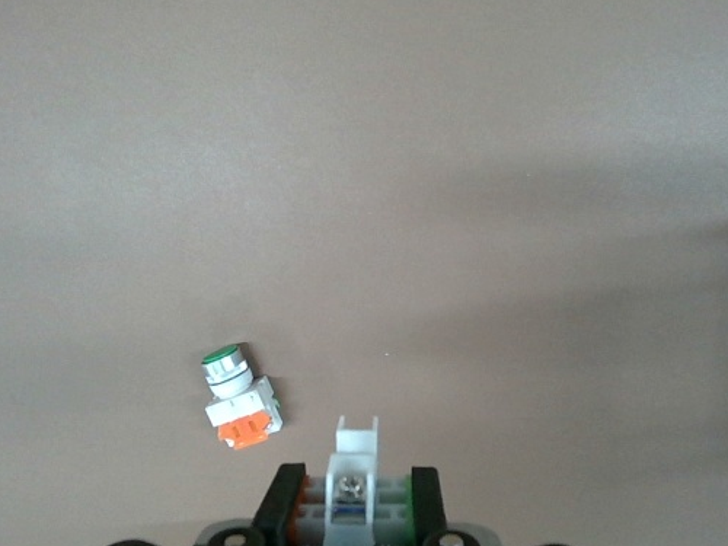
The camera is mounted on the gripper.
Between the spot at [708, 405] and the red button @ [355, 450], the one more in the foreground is the red button @ [355, 450].
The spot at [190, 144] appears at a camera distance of 14.3in.
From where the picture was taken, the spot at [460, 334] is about 14.8in away.
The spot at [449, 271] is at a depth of 14.5in.
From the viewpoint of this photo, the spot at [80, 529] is 16.3in away.
